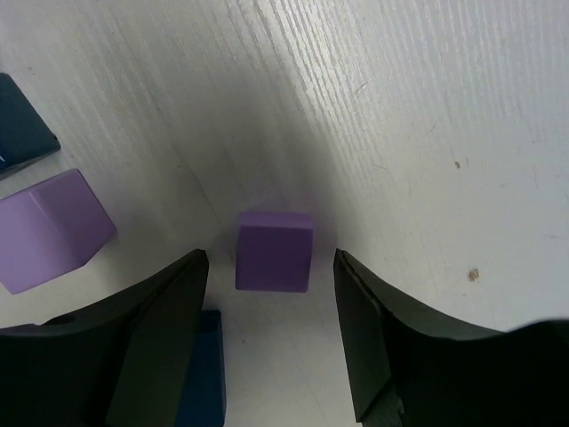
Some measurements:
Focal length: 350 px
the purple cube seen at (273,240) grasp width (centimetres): 2.9
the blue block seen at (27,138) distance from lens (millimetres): 114
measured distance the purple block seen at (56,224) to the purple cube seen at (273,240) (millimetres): 73
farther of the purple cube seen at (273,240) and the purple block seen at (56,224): purple cube
